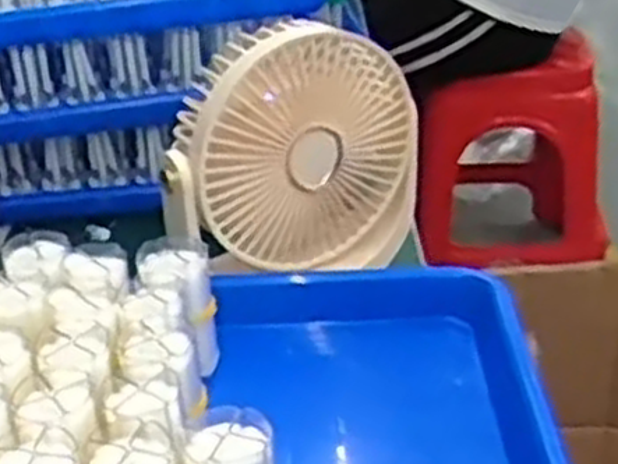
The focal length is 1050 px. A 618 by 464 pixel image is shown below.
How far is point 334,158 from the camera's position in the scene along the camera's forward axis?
2.025 feet

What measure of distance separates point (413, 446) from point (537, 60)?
1361 mm

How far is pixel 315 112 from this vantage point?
1.991ft

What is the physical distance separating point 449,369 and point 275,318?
0.337ft

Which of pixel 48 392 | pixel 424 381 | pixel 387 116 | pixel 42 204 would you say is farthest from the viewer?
pixel 42 204

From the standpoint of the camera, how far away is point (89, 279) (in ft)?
1.713

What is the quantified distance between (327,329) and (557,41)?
4.289ft

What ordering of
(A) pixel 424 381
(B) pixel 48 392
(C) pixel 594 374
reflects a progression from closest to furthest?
(B) pixel 48 392 < (A) pixel 424 381 < (C) pixel 594 374

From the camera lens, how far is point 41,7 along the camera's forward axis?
2.219 ft

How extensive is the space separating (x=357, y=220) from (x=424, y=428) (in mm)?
166

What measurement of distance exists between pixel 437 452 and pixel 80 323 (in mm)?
184

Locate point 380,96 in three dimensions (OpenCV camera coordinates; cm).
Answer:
(4.4, -8.4, 66.3)

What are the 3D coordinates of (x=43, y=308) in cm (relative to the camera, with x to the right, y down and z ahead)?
(-12.8, 3.7, 49.6)

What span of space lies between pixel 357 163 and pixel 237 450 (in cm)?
26.1

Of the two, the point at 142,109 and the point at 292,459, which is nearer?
the point at 292,459

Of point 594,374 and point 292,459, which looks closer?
point 292,459

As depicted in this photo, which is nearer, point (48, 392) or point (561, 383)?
point (48, 392)

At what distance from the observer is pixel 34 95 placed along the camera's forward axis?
73.4 centimetres

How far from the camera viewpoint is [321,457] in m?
0.520

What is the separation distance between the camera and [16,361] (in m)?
0.469

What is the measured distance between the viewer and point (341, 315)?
1.996 feet

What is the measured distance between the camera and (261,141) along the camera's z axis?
0.595 metres

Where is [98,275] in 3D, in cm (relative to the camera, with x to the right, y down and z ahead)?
(-10.7, 2.2, 52.6)
